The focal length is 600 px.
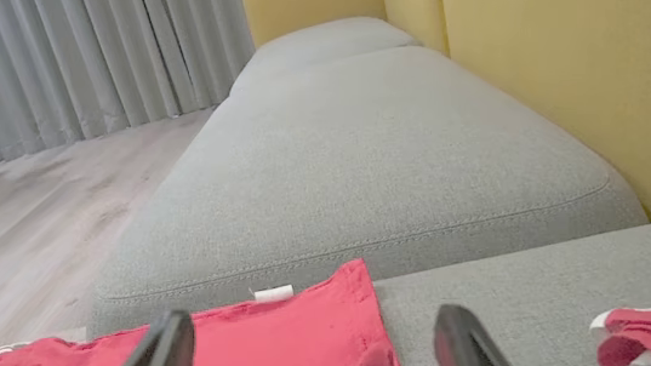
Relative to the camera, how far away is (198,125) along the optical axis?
319.2 centimetres

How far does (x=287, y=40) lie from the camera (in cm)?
242.1

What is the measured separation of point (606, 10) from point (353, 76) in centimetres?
58.4

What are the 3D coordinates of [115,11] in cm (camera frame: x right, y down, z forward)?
(-118.1, -95.4, 350.6)

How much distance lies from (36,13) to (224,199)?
3.361m

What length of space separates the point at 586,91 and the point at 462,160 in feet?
0.631

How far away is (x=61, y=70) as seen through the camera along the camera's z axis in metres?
3.595

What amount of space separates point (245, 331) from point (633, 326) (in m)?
0.215

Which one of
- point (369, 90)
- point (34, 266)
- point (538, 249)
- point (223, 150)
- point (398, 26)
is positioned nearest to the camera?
point (538, 249)

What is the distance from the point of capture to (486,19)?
1126 millimetres

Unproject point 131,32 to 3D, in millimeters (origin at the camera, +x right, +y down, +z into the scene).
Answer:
(-1108, -850, 3543)

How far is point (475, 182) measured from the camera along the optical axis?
577mm

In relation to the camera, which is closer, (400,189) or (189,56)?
(400,189)

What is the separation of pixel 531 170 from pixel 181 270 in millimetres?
350

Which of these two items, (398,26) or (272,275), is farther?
(398,26)

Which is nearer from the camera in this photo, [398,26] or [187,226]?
[187,226]

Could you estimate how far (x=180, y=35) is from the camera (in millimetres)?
3554

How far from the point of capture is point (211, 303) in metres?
0.546

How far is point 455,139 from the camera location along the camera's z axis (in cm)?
67.6

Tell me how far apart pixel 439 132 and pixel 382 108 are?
180 mm

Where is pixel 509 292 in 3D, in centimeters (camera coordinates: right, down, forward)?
(10.4, 6.2, 33.6)

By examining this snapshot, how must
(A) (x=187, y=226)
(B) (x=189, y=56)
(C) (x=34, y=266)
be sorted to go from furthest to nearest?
(B) (x=189, y=56) > (C) (x=34, y=266) > (A) (x=187, y=226)

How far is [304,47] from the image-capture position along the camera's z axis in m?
2.007
